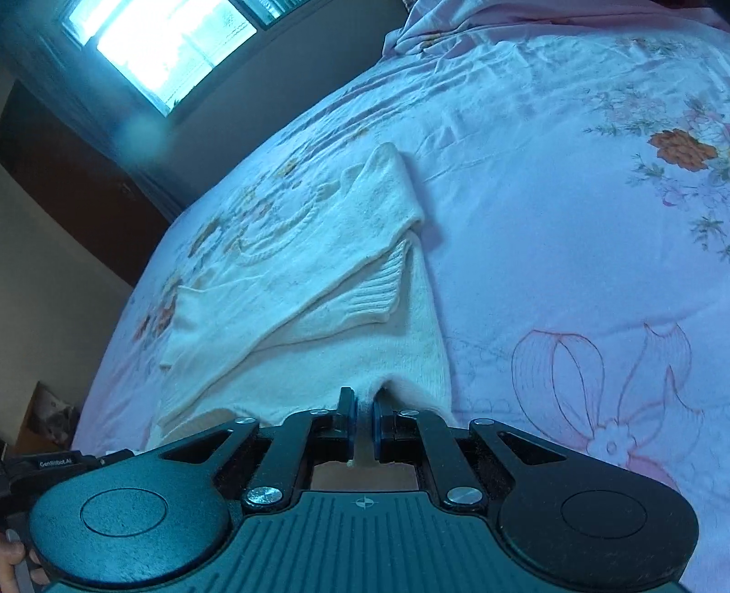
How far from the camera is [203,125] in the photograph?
5.311 ft

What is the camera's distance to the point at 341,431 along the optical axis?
9.4 cm

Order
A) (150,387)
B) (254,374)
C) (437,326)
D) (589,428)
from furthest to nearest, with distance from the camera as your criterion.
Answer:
(150,387) → (254,374) → (437,326) → (589,428)

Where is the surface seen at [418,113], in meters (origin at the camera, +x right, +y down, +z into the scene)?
(0.076, -0.283, 0.415)

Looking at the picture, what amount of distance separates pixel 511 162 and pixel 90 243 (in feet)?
9.845

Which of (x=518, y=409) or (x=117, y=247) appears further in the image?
(x=117, y=247)

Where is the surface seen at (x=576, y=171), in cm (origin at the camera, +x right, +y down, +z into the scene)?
(16.1, -10.9, 20.5)

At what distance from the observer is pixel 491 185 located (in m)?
0.251

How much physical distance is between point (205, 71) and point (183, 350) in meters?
2.029

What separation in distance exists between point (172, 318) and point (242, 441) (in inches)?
22.65

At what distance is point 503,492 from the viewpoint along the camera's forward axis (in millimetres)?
61

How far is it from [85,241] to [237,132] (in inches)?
64.81

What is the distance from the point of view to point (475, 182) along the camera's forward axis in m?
0.265

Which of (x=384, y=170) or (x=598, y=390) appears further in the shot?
(x=384, y=170)

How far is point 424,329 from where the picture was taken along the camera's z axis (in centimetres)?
21.1

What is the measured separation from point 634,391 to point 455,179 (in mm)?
233

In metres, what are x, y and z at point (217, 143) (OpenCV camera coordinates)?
(-0.870, -1.020, 1.703)

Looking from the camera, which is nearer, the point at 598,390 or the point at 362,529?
the point at 362,529

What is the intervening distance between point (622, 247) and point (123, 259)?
9.710 ft

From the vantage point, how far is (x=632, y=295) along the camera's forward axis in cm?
13.9

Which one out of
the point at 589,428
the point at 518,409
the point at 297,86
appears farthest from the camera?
the point at 297,86

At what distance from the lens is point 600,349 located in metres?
0.137

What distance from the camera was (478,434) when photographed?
81 millimetres
